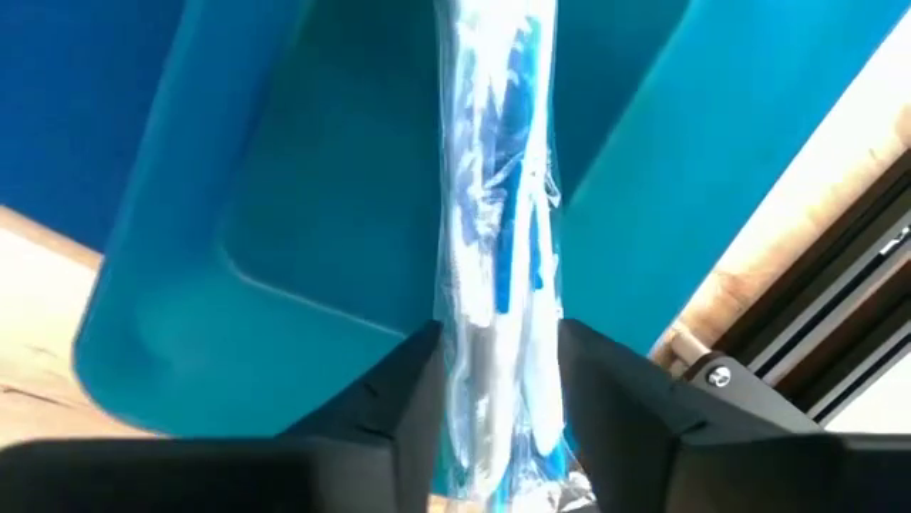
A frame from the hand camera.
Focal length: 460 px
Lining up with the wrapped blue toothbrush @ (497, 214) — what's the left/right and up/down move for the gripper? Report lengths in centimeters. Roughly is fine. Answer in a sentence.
The offset is 0 cm to the left and 3 cm up.
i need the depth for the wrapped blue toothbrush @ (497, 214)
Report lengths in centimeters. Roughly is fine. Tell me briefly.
Somewhere near 9 cm.
